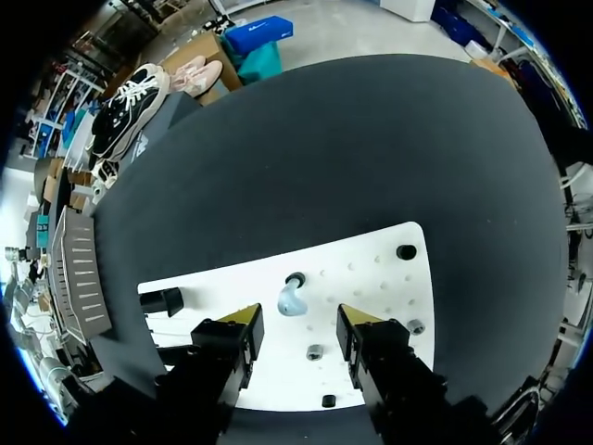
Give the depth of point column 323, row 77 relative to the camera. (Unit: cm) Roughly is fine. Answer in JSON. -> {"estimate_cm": 15}
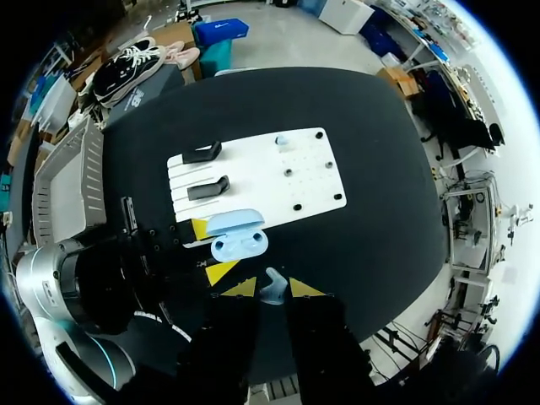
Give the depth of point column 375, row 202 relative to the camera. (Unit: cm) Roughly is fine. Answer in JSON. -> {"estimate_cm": 33}
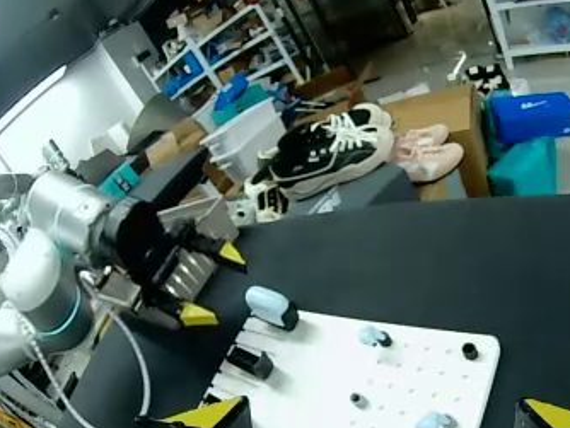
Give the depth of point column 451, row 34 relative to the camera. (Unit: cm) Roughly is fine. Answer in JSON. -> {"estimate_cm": 366}
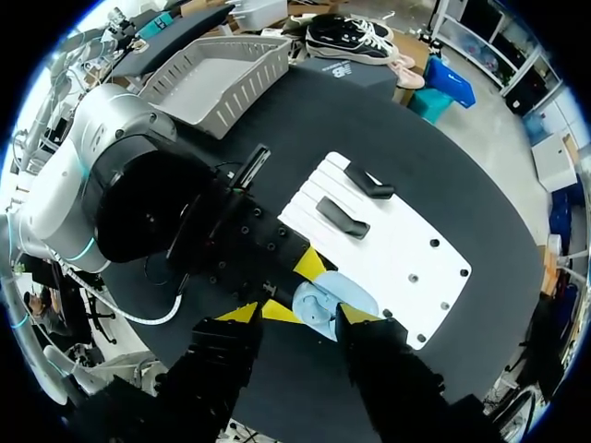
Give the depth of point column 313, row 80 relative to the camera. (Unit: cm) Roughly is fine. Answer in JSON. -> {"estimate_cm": 29}
